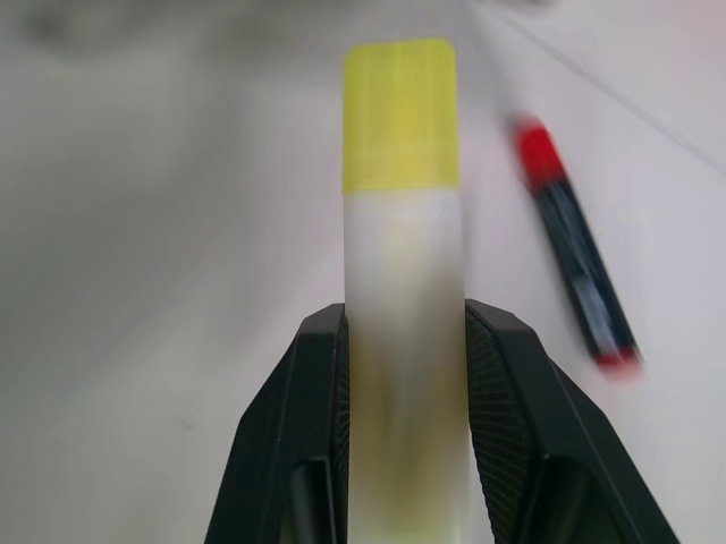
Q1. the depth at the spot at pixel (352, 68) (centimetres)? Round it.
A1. 10 cm or so.

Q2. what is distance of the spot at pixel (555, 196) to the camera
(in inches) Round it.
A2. Looks like 9 in.

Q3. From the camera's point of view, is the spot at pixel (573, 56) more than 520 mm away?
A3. No.

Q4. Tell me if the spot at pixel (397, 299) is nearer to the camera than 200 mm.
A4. Yes.

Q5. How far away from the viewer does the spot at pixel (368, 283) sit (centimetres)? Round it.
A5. It's 9 cm away.

